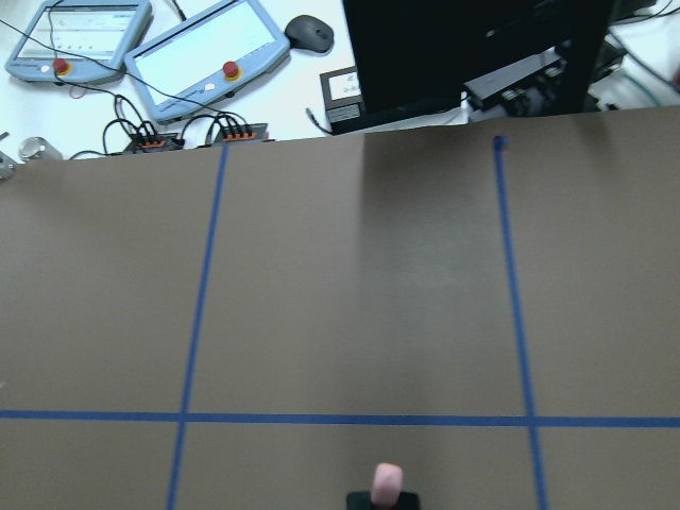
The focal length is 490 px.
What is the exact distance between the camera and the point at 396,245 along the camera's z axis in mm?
634

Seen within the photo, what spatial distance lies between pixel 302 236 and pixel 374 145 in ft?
0.560

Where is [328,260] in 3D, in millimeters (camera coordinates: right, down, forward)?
(-16, 10, 644)

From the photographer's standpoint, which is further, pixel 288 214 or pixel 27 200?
pixel 27 200

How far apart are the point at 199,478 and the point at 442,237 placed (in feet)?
1.339

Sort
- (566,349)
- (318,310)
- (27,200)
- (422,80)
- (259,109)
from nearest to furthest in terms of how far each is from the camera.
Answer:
(566,349)
(318,310)
(422,80)
(27,200)
(259,109)

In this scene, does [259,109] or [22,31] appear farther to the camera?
[22,31]

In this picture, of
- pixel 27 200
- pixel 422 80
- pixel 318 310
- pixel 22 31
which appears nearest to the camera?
pixel 318 310

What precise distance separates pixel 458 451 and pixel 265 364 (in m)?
0.243

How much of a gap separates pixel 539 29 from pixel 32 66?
39.78 inches

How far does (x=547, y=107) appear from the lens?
2.413 feet

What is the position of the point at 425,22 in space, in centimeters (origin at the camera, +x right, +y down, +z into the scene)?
(10.0, -27.5, 58.5)

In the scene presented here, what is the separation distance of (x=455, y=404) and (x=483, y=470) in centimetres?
7.1

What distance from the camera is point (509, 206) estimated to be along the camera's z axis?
62.6 cm

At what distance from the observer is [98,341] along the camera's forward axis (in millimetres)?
660

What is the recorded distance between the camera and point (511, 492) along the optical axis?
49.7cm

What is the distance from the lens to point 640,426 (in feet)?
1.637

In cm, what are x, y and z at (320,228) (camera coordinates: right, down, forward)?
(-2.8, -3.3, 66.6)

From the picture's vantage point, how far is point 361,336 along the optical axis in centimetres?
59.4

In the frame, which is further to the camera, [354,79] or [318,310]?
[354,79]

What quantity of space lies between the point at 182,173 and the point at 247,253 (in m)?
0.185

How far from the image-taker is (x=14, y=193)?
2.633 feet

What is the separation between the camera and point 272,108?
0.905 meters
